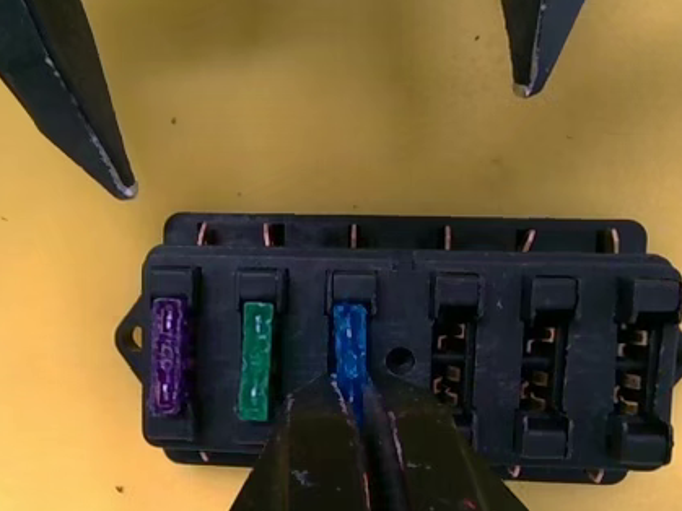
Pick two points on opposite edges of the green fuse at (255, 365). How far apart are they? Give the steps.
True size ≈ 2.1 cm
Opposite edges: (253, 422), (259, 302)
Size in the image = sqrt((259 - 253)^2 + (422 - 302)^2) = 120 px
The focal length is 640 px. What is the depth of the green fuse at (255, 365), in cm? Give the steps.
Depth = focal length * true size / size in the image = 640 * 2.1 / 120 = 11.2 cm
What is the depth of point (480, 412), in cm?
11.1
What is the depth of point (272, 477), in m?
0.073
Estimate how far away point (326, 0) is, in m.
0.124
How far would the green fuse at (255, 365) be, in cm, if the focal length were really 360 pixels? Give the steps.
Depth = focal length * true size / size in the image = 360 * 2.1 / 120 = 6.3 cm
